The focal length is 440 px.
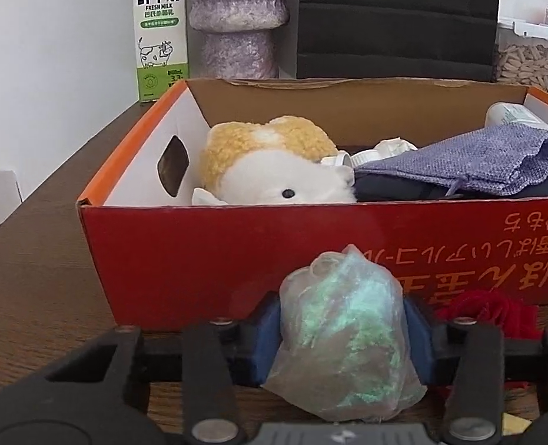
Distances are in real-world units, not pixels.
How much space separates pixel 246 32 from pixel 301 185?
0.359 meters

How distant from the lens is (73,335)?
0.208 meters

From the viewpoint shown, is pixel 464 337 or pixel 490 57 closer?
pixel 464 337

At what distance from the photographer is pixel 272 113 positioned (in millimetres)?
379

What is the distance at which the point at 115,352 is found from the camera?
0.091 m

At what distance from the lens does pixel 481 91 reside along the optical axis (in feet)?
1.179

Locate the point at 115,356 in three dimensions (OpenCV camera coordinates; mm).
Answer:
(-35, 29, 88)

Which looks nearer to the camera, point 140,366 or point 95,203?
point 140,366

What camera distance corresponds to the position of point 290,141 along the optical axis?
283 millimetres

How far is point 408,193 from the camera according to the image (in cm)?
24.5

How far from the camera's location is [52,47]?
0.648m

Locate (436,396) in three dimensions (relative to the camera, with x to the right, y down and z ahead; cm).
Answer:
(6.6, 7.5, 16.6)

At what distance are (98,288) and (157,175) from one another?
0.246 ft

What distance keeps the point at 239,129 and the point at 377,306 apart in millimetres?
175

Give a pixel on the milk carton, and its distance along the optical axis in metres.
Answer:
[158, 17], 0.524 metres

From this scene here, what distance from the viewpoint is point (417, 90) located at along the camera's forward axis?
362mm

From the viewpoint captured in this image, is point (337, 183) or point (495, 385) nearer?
point (495, 385)

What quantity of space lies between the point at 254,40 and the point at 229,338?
0.494 metres
